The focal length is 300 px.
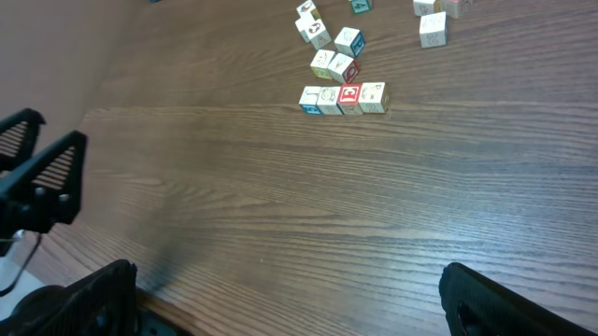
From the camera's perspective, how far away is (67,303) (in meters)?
0.067

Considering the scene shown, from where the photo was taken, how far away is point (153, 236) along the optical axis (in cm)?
53.3

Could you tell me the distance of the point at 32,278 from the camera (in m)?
0.666

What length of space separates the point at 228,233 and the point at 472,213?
1.061 feet

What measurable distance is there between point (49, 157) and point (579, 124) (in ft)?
1.659

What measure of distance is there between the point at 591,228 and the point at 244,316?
0.381 m

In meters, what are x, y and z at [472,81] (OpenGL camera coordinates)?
(0.215, 0.104, -0.367)

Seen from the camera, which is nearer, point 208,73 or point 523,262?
point 523,262

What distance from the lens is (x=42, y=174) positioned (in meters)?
0.269

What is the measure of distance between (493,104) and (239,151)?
364mm

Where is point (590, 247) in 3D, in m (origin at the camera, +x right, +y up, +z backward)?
(0.257, -0.071, -0.262)

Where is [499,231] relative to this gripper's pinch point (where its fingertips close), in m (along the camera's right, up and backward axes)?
(0.201, -0.029, -0.202)

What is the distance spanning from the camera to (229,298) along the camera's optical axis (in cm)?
41.4

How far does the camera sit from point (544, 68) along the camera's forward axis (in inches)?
13.12

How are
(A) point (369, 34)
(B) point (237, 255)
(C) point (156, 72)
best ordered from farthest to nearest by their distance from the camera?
(C) point (156, 72) > (A) point (369, 34) > (B) point (237, 255)

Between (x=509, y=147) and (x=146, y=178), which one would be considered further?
(x=146, y=178)

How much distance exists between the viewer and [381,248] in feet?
1.130

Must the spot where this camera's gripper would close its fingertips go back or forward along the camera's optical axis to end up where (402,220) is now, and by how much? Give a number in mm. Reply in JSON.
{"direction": "forward", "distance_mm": 250}

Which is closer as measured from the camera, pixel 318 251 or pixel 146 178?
pixel 318 251

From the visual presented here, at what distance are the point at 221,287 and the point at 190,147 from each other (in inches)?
10.82

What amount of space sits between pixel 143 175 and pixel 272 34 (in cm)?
38.4

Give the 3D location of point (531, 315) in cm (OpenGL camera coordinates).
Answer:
(4.9, -3.1, -6.3)

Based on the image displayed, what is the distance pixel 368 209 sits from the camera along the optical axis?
36.9 centimetres

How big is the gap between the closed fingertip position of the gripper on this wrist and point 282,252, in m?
0.318

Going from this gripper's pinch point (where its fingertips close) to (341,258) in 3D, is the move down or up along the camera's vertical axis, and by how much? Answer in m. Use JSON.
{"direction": "down", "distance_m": 0.075}

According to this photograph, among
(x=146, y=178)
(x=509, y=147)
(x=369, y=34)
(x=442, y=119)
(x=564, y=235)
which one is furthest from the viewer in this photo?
(x=146, y=178)

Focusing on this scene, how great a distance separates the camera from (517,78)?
0.343 meters
